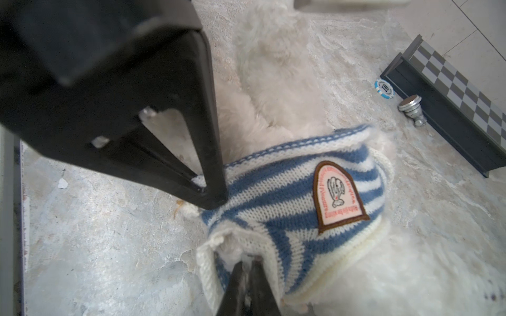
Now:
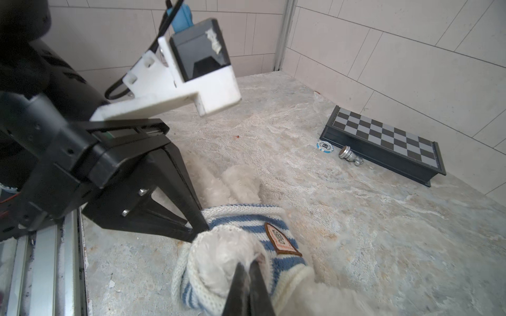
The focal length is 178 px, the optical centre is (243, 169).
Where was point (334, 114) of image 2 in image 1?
[413, 47]
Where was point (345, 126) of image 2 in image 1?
[424, 67]
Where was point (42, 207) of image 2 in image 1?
moved
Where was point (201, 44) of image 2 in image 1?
moved
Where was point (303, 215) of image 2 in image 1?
hidden
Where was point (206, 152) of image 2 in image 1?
[227, 41]
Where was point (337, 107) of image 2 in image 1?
[418, 39]
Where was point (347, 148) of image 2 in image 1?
[416, 99]
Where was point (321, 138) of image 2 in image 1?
[382, 76]
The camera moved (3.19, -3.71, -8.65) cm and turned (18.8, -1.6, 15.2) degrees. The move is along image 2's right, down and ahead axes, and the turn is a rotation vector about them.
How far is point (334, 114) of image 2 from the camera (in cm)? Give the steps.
In image 1: (413, 47)
Lens distortion: small, but non-square pixels can throw off triangulation
Depth ≈ 47.3 cm
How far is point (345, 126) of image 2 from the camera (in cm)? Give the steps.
In image 1: (424, 67)
Lens distortion: small, but non-square pixels can throw off triangulation
Depth ≈ 44.3 cm
